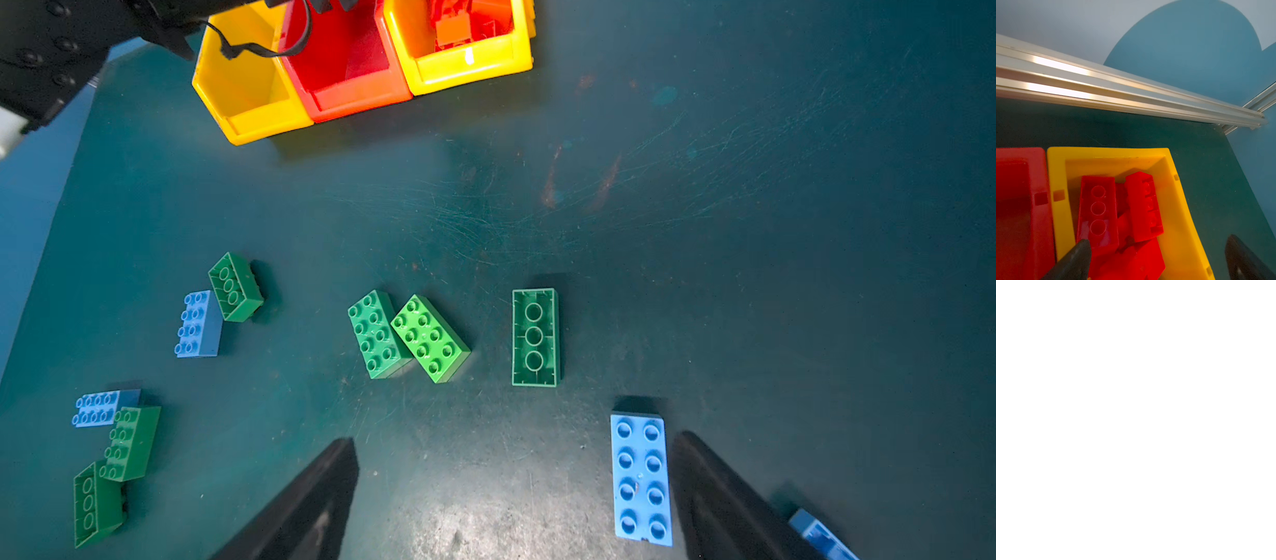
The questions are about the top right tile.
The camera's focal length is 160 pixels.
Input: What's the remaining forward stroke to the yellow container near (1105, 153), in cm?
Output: 6.3
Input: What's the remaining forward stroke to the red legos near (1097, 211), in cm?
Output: 4.0
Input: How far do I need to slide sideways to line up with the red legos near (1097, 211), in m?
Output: 0.050 to the left
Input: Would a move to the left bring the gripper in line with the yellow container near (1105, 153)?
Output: Yes
